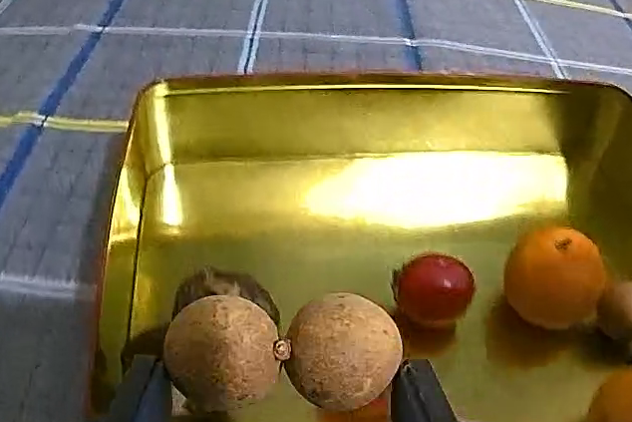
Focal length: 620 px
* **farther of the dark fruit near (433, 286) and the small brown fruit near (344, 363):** the dark fruit
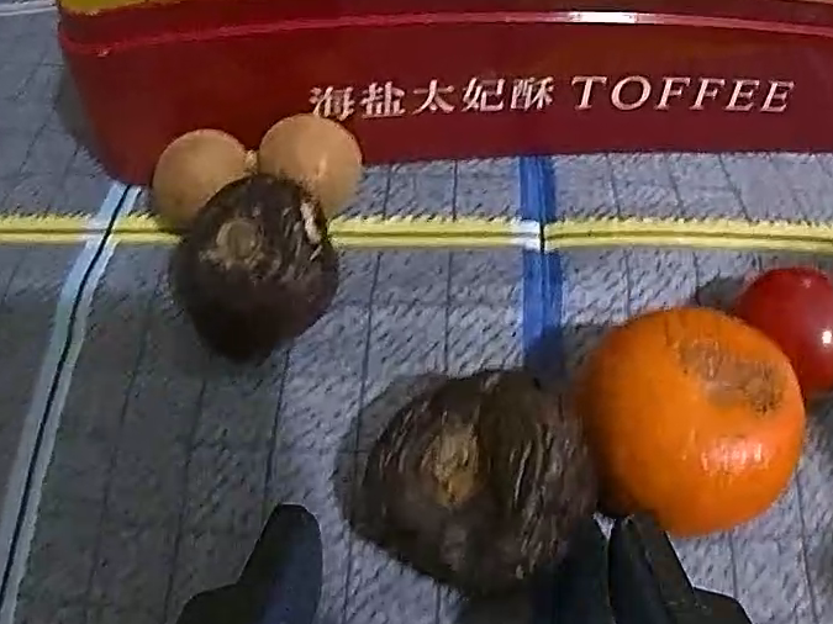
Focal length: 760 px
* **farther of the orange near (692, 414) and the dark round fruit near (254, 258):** the dark round fruit
